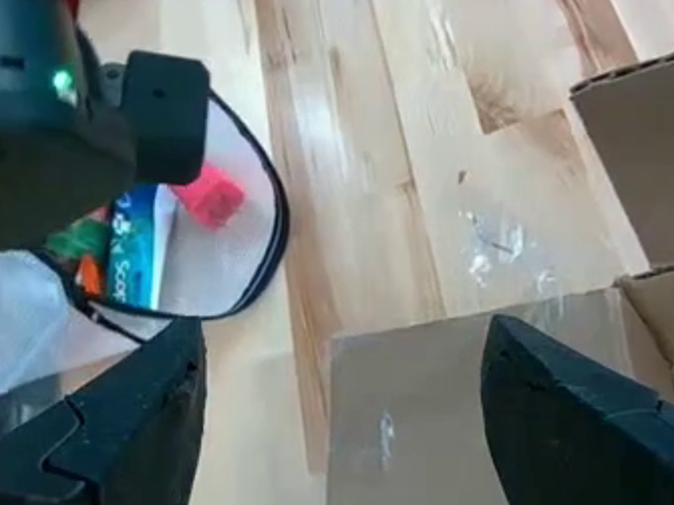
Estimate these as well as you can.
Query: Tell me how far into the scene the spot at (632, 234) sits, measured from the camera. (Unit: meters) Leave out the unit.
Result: 0.353
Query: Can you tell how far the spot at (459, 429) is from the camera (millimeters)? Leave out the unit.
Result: 231
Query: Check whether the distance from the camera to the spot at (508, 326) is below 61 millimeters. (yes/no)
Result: No
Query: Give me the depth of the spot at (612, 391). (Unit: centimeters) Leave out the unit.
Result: 8.0
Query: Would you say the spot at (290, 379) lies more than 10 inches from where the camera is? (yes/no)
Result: Yes
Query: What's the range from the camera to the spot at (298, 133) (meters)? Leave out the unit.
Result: 0.462
